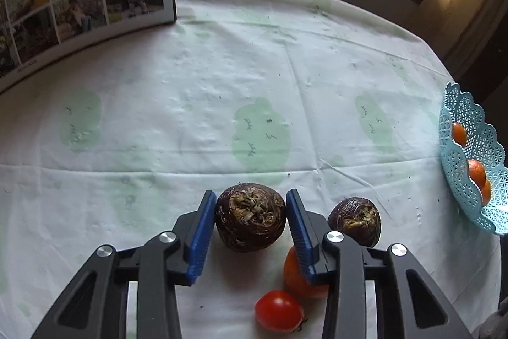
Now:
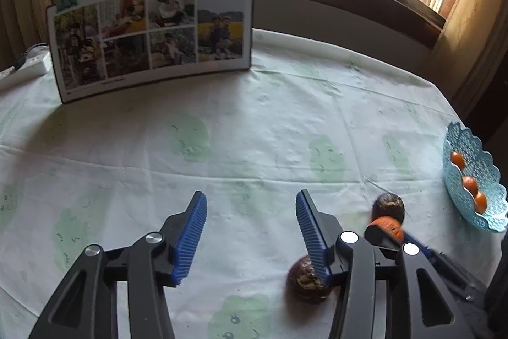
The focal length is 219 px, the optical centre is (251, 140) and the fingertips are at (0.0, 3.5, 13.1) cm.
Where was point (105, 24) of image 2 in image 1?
[12, 8]
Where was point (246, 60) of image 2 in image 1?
[169, 11]
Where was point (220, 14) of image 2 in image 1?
out of view
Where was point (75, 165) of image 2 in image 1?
out of view
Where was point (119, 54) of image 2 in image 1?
[27, 35]
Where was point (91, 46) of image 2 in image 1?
[3, 35]
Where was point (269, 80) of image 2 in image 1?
[196, 31]
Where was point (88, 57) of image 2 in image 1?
[2, 47]
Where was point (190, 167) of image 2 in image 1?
[76, 159]
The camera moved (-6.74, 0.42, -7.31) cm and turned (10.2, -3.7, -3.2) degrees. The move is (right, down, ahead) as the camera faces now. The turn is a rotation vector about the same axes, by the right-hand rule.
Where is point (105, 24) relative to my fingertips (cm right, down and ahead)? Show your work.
Same point in image 1: (12, 8)
Lens distortion: too large to triangulate
Depth ~ 20.1 cm
Right of the camera ~ -18.3 cm
Down from the camera ~ -14.6 cm
From the fingertips = (right, down, depth) - fingertips = (-18.3, -14.6, 20.1) - (0.0, 3.5, 13.1) = (-18.3, -18.1, 7.0) cm
Would closing now pinch that exact spot? no
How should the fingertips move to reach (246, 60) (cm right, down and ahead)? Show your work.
Same point in image 1: (169, 11)
Lens distortion: too large to triangulate
Depth ~ 31.4 cm
Right of the camera ~ -0.7 cm
Down from the camera ~ -12.0 cm
From the fingertips = (right, down, depth) - fingertips = (-0.7, -12.0, 31.4) - (0.0, 3.5, 13.1) = (-0.7, -15.5, 18.3) cm
Would closing now pinch that exact spot? no
